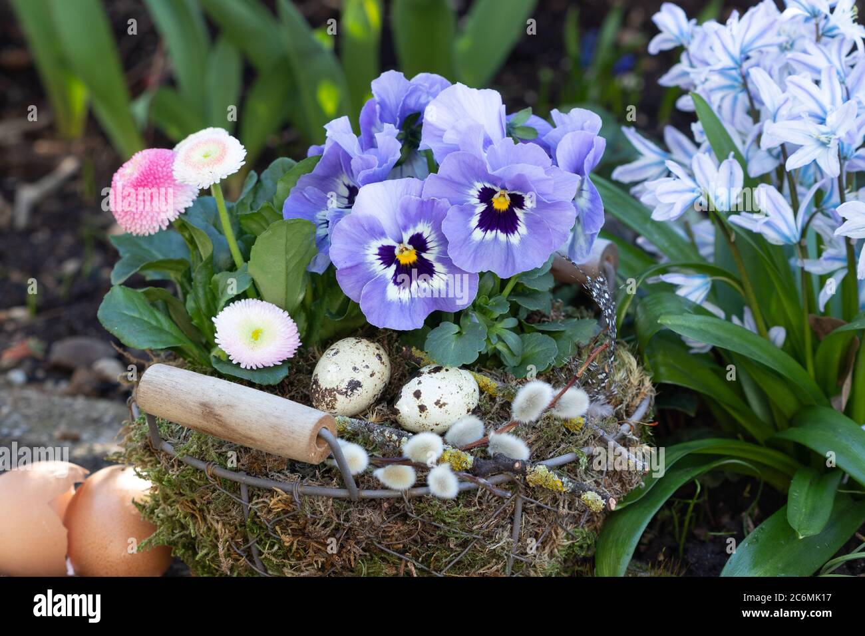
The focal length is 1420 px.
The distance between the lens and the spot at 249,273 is 21.1 inches.
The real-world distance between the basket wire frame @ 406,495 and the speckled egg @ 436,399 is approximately 1.5 inches.
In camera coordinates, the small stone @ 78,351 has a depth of 31.4 inches.
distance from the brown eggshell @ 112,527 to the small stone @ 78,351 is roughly 10.0 inches
